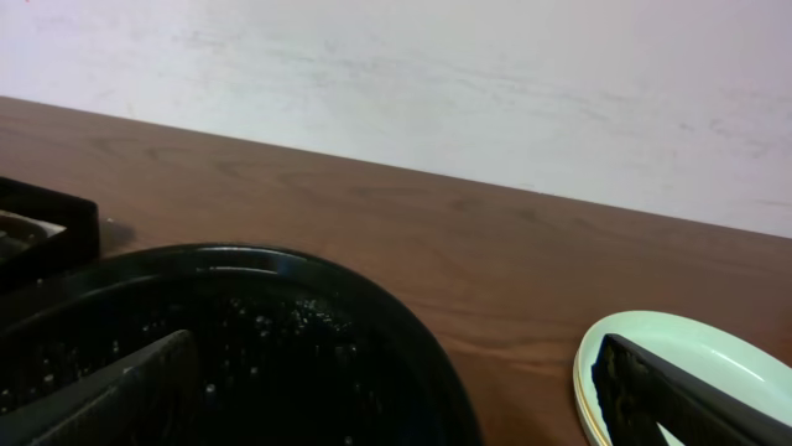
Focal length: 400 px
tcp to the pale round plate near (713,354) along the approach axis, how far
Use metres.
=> Roughly 0.172 metres.
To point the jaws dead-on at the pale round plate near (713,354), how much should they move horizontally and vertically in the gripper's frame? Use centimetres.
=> Shift 25.2 centimetres to the right and 15.5 centimetres down.
